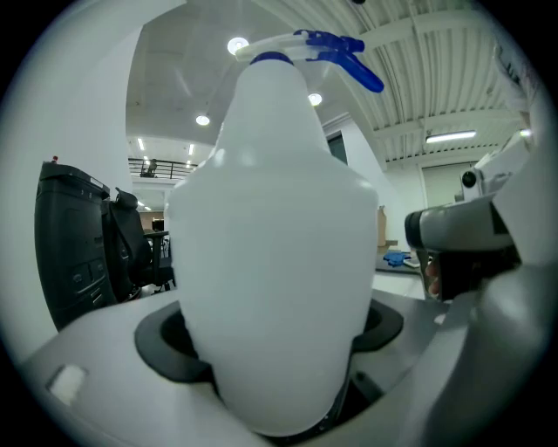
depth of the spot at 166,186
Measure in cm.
395cm, roughly.

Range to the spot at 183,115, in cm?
Roughly 352cm from the viewpoint.

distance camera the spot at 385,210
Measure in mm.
3409mm.

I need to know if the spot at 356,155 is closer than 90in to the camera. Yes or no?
no

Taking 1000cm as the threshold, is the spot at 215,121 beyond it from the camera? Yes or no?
no

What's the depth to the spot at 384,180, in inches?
Roughly 132in from the viewpoint.

